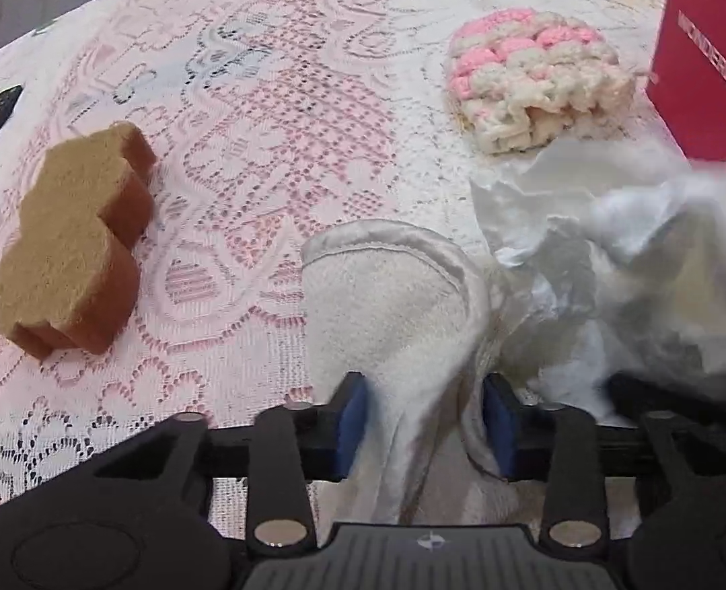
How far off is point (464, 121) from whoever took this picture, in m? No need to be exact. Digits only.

0.24

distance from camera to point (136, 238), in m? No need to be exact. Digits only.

0.24

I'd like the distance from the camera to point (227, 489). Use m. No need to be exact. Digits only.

0.17

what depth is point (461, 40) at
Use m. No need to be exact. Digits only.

0.23

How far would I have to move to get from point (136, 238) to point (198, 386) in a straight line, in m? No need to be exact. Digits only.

0.09

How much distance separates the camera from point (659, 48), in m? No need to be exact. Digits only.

0.20

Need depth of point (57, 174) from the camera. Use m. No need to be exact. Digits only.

0.23

